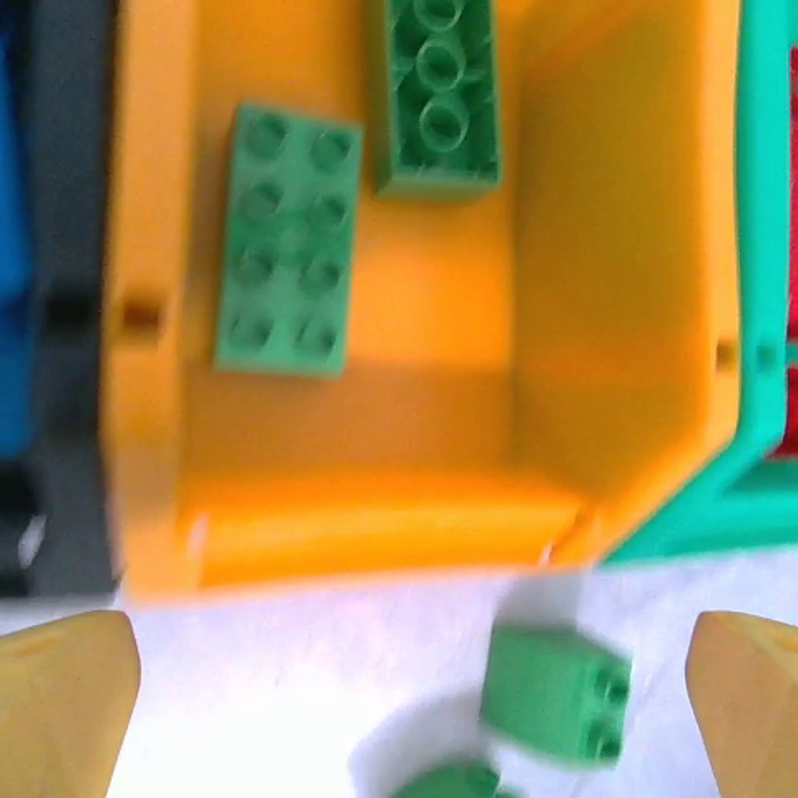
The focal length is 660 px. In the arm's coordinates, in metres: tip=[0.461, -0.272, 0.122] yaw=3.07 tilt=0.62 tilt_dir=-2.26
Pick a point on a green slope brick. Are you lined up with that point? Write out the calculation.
Green slope brick: pixel (556, 689)
Where the gripper would land if lowered vertically: (315, 571)
Gap right in the picture ~ 0.075 m
Gap up in the picture ~ -0.045 m
Picture right, in the arm's axes = (cos(yaw), sin(yaw)) = (cos(3.07), sin(3.07)) = (-0.997, 0.072)
Picture up, in the arm's axes = (-sin(yaw), cos(yaw)) = (-0.072, -0.997)
Move = gap right * picture right + gap up * picture up = 0.075 * (-0.997, 0.072) + (-0.045) * (-0.072, -0.997) = (-0.072, 0.050) m
Goal = tip + move = (0.461, -0.272) + (-0.072, 0.050) = (0.389, -0.222) m
Length of the move = sqrt((-0.072)**2 + 0.050**2) = 0.088 m
Lined up (within 0.02 m)? 0.088 >= 0.02, so no
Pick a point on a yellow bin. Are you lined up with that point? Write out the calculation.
Yellow bin: pixel (537, 383)
Where the gripper would land if lowered vertically: (315, 571)
Gap right in the picture ~ 0.070 m
Gap up in the picture ~ 0.044 m
Picture right, in the arm's axes = (cos(yaw), sin(yaw)) = (cos(3.07), sin(3.07)) = (-0.997, 0.072)
Picture up, in the arm's axes = (-sin(yaw), cos(yaw)) = (-0.072, -0.997)
Move = gap right * picture right + gap up * picture up = 0.070 * (-0.997, 0.072) + 0.044 * (-0.072, -0.997) = (-0.073, -0.039) m
Goal = tip + move = (0.461, -0.272) + (-0.073, -0.039) = (0.388, -0.311) m
Length of the move = sqrt((-0.073)**2 + (-0.039)**2) = 0.083 m
Lined up (within 0.02 m)? 0.083 >= 0.02, so no
